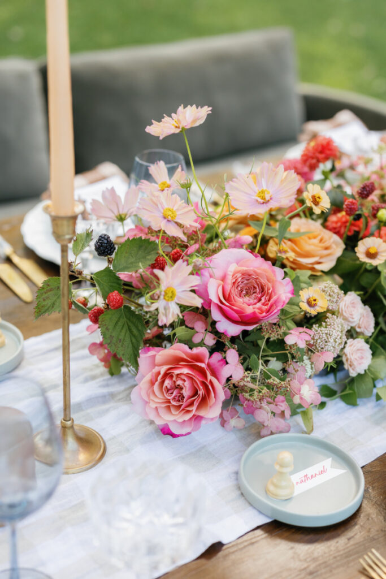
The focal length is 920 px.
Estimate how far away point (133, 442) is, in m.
0.931
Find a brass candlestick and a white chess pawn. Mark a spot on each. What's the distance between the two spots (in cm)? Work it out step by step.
Brass candlestick: pixel (72, 433), depth ≈ 90.7 cm
White chess pawn: pixel (282, 478), depth ≈ 86.9 cm
Difference in the image plane ≈ 20.7 cm
Depth difference = 90.7 - 86.9 = 3.8 cm
Total distance = sqrt(difference in the image plane^2 + depth difference^2) = sqrt(20.7^2 + 3.8^2) = 21.0 cm
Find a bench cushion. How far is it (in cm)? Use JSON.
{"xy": [186, 80], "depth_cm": 207.4}
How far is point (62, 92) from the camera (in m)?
0.757
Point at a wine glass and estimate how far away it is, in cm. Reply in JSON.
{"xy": [152, 159], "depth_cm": 117.5}
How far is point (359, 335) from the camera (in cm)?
102.2
